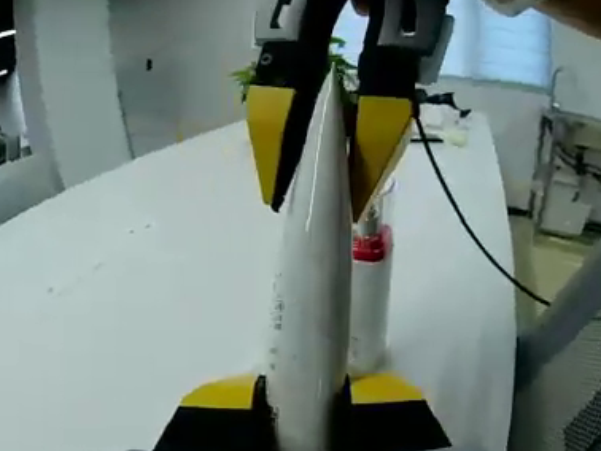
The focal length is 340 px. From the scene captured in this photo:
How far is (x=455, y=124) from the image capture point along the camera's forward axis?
1.070m

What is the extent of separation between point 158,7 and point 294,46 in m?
3.233

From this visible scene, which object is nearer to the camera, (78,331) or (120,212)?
(78,331)

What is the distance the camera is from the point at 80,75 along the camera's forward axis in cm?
201.6

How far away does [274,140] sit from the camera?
0.126 meters

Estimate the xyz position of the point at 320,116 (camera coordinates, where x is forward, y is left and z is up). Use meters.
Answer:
(0.116, -0.007, 0.039)

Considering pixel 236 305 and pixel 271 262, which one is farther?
pixel 271 262

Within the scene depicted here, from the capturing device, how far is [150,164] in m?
1.008

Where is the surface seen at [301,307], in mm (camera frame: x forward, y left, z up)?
(93, 0, -23)

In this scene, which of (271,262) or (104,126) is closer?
(271,262)

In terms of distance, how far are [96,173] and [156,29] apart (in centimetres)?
142.3

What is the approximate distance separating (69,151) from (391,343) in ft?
8.937

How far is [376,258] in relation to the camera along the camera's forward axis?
0.218m

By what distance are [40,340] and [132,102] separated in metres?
3.281

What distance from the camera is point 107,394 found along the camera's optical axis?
0.250 metres

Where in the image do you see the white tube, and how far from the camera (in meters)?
(307, 316), 0.092 meters

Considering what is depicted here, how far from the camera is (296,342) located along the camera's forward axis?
91 millimetres

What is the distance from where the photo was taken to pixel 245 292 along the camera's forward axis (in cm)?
38.7
